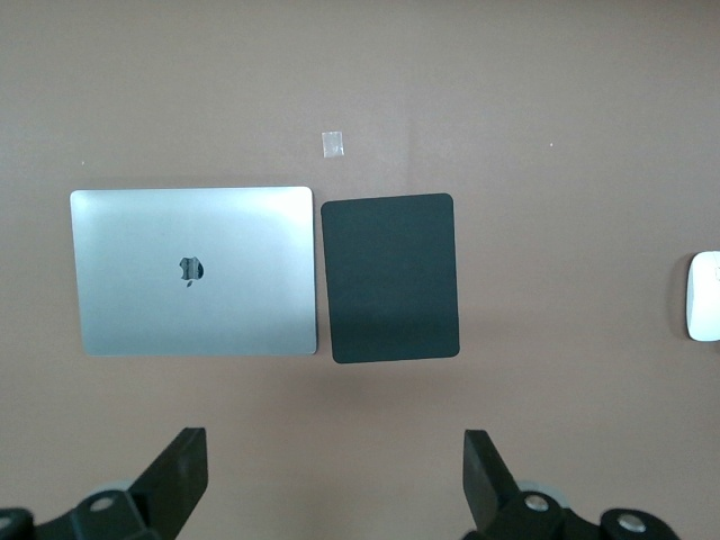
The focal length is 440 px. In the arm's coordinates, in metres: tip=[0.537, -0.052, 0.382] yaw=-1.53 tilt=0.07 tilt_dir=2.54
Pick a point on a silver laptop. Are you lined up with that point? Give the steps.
Silver laptop: pixel (188, 270)
Going straight down, the gripper lands at: (367, 280)
Gap right in the picture ≈ -0.224 m
Gap up in the picture ≈ 0.017 m
Picture right, in the arm's axes = (cos(yaw), sin(yaw)) = (cos(-1.53), sin(-1.53)) = (0.041, -0.999)
Picture up, in the arm's axes = (-sin(yaw), cos(yaw)) = (0.999, 0.041)
Move = gap right * picture right + gap up * picture up = -0.224 * (0.041, -0.999) + 0.017 * (0.999, 0.041) = (0.008, 0.224) m
Goal = tip + move = (0.537, -0.052) + (0.008, 0.224) = (0.545, 0.172) m
Distance to move = sqrt(0.008^2 + 0.224^2) = 0.224 m
Lined up (within 0.02 m)? 0.224 >= 0.02, so no
